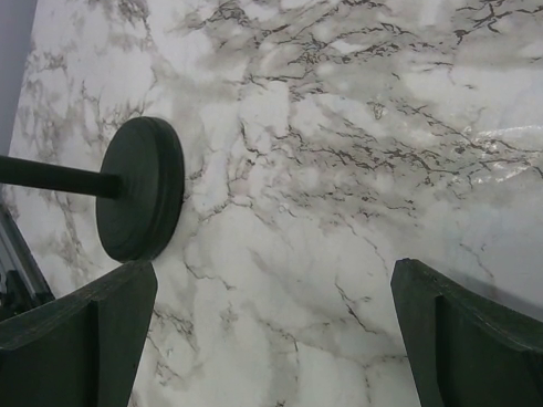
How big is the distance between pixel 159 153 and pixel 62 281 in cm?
24.0

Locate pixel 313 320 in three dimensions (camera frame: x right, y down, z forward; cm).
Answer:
(2.0, 5.5, 20.2)

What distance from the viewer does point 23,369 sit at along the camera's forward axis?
0.08 meters

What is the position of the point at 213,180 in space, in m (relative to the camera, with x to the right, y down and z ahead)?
(-0.035, -0.014, 0.270)

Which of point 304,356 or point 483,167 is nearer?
point 483,167

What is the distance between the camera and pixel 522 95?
143 millimetres

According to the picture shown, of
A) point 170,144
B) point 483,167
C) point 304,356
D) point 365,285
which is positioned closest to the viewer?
point 483,167

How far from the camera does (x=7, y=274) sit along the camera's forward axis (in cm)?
58.9

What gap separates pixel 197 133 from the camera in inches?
11.36

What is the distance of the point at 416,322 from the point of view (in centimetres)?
12.2

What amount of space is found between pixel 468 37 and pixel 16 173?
0.899 ft

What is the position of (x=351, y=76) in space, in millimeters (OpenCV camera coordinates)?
(37, -58, 198)

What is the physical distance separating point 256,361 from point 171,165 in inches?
5.46

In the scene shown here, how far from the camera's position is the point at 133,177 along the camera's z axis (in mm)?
312

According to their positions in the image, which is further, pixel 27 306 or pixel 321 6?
pixel 27 306

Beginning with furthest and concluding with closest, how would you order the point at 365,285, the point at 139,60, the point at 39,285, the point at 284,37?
the point at 39,285 > the point at 139,60 > the point at 284,37 > the point at 365,285

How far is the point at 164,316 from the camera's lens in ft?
0.98

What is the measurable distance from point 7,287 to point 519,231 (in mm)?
621

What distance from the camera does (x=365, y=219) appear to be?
0.19 metres

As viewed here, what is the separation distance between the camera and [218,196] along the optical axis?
265 millimetres

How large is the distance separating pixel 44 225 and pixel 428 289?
500mm

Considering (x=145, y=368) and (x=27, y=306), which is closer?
(x=145, y=368)

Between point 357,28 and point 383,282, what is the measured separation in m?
0.12
